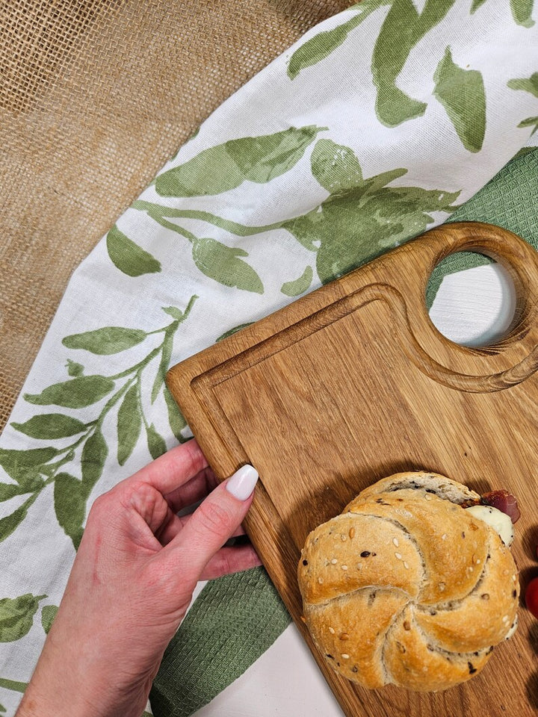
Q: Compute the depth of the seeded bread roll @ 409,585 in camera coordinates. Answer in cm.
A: It's roughly 38.5 cm from the lens.
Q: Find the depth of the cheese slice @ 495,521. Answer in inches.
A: Depth: 15.8 in.
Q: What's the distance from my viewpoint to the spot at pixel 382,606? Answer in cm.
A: The camera is 38.6 cm from the spot at pixel 382,606.
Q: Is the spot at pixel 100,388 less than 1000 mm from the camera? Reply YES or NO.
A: YES.
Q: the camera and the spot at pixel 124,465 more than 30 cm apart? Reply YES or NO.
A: YES.
